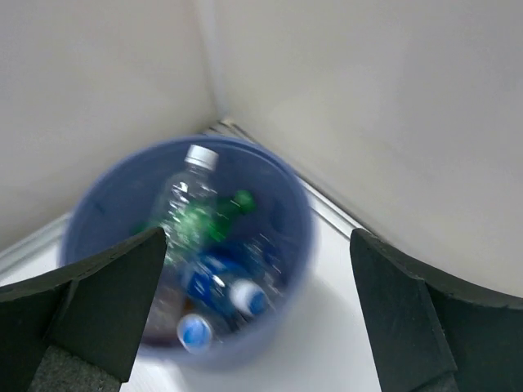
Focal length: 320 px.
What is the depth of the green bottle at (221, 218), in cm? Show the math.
True size ≈ 7.7 cm
Edges: (207, 233), (248, 192)
Size in pixels = √((248 − 207)² + (233 − 192)²) = 58 px
Depth = focal length × true size ÷ size in pixels = 320 × 7.7 ÷ 58 = 42.5 cm
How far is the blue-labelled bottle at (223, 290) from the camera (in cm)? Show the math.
True size ≈ 6.2 cm
Edges: (214, 310), (236, 263)
Size in pixels = √((236 − 214)² + (310 − 263)²) = 52 px
Depth = focal length × true size ÷ size in pixels = 320 × 6.2 ÷ 52 = 38.2 cm
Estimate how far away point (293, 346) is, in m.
0.497
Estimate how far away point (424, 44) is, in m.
0.353
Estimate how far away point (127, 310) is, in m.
0.110
